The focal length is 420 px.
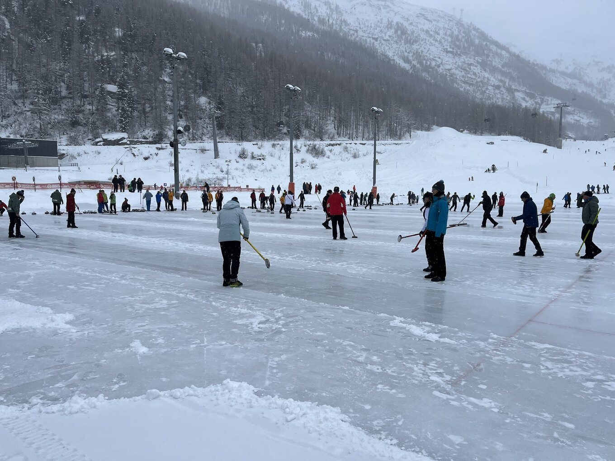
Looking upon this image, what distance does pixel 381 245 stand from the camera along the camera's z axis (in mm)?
11234

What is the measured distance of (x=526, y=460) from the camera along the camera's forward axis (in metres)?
2.34

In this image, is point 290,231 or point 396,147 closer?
point 290,231

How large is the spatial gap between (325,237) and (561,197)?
122ft

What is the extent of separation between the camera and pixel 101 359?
374 cm

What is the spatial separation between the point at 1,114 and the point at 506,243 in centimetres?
9473

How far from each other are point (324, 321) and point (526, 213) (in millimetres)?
6859

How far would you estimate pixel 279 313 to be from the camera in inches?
201

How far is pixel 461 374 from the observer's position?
3.39m

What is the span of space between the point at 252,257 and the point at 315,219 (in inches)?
439

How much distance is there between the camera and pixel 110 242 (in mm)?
11703

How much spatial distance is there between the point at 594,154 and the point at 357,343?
264 ft

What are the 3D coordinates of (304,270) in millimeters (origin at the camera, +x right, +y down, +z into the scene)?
(-54, 745, 7809)

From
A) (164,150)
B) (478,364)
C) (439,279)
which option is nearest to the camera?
(478,364)

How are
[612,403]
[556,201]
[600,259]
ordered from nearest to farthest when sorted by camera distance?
1. [612,403]
2. [600,259]
3. [556,201]

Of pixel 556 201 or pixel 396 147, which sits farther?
pixel 396 147

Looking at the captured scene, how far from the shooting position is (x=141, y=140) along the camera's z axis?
76188 millimetres

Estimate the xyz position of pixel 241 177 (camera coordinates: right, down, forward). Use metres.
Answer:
(-8.90, -7.13, 57.00)

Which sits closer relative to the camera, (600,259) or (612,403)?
(612,403)

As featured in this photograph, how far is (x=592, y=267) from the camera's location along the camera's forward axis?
8.18 m

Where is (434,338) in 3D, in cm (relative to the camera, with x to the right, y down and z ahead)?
(127, 108, 423)

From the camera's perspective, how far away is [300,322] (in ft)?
15.6

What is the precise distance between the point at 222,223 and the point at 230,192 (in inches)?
1210
